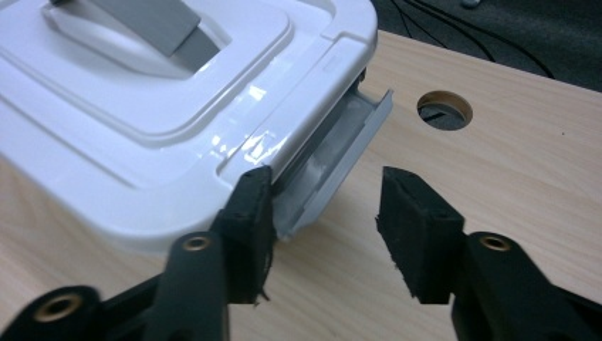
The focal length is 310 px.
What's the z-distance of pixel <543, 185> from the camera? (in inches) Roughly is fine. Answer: 9 inches
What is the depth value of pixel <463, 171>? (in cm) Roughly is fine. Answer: 25 centimeters
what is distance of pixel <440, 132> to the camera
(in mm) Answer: 274 millimeters
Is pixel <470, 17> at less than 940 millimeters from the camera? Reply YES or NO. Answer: NO
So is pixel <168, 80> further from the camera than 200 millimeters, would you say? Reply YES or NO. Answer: NO
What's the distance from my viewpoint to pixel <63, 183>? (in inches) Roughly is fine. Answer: 5 inches
